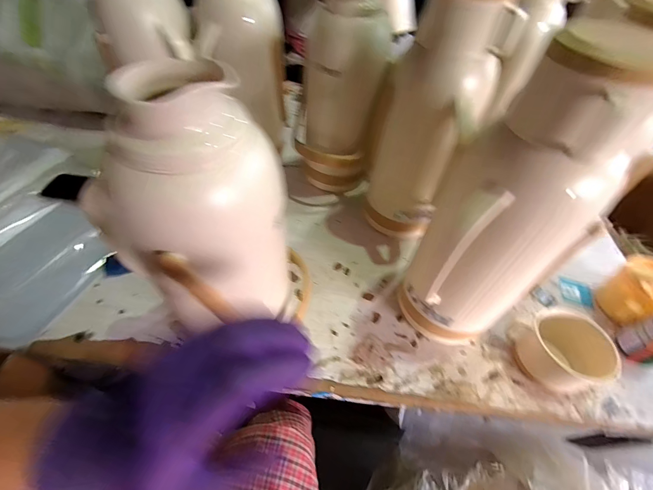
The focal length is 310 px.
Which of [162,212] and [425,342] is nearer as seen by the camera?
[162,212]

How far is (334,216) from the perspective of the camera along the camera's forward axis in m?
0.671

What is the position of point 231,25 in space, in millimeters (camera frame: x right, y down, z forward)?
(-159, -370, 520)

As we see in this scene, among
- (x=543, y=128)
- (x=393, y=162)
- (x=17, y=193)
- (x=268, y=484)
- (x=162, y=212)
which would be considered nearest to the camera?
(x=162, y=212)

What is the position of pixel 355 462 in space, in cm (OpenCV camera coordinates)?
(12.9, 95.3, 135.0)

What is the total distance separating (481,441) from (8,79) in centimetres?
141.4

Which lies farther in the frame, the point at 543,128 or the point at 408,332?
the point at 408,332

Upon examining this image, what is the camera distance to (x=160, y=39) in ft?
1.667

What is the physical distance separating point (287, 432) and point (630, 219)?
5.326 feet

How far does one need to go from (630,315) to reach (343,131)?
0.579 meters

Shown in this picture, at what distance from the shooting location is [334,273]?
0.586 meters

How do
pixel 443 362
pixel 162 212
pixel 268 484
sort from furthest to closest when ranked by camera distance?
pixel 443 362 > pixel 268 484 > pixel 162 212

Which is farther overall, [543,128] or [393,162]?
[393,162]

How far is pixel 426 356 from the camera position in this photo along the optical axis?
0.495 meters

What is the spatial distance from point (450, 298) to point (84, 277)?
0.612 meters

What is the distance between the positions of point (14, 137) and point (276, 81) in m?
0.667

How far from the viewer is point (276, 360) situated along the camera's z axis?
171 mm

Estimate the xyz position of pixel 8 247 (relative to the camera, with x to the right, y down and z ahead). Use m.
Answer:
(-0.603, 0.004, 0.583)

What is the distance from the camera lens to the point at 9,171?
67.2 centimetres

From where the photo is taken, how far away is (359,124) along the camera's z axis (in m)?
0.596

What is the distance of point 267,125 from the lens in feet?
2.160

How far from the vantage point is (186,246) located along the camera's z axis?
0.822ft

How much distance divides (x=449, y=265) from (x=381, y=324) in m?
0.231
